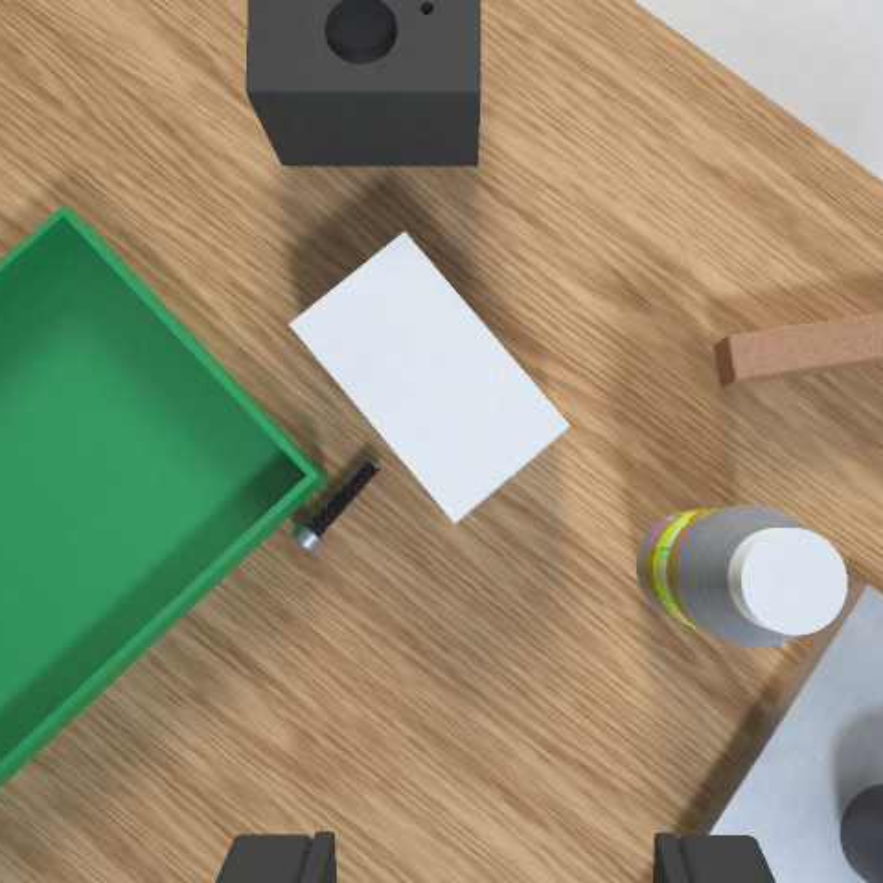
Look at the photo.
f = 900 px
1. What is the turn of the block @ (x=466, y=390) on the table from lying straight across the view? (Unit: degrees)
approximately 50 degrees
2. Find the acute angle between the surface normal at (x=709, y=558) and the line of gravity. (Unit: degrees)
approximately 67 degrees
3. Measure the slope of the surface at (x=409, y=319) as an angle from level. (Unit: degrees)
approximately 0 degrees
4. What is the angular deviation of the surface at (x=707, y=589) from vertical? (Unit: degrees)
approximately 23 degrees
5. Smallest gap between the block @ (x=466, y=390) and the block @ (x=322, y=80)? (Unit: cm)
approximately 4 cm
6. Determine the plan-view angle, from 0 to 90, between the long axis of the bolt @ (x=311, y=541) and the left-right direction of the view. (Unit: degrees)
approximately 48 degrees
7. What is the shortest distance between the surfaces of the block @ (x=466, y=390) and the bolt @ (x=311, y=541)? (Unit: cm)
approximately 1 cm
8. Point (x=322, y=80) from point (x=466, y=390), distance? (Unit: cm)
approximately 12 cm
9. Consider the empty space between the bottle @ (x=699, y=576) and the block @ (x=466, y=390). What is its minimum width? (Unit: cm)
approximately 5 cm
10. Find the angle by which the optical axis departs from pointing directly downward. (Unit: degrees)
approximately 6 degrees
